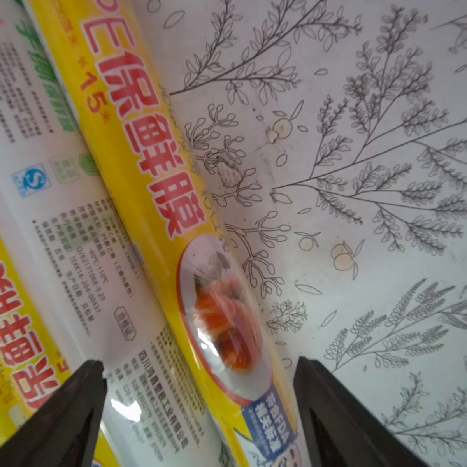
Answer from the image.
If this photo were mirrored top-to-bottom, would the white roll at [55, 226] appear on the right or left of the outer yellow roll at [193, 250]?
left
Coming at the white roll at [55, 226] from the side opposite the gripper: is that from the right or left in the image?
left
